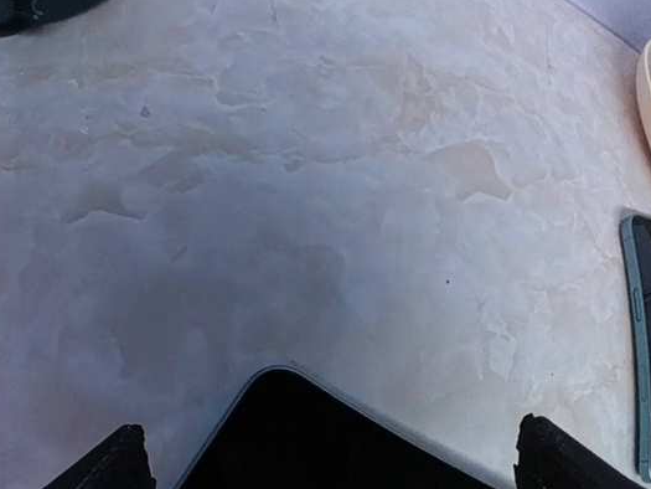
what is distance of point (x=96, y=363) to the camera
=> 0.121 m
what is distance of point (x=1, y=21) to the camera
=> 0.131 m
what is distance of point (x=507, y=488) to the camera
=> 0.145 m
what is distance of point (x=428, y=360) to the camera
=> 0.152 m
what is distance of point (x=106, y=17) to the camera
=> 0.154 m
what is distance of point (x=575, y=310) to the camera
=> 0.178 m
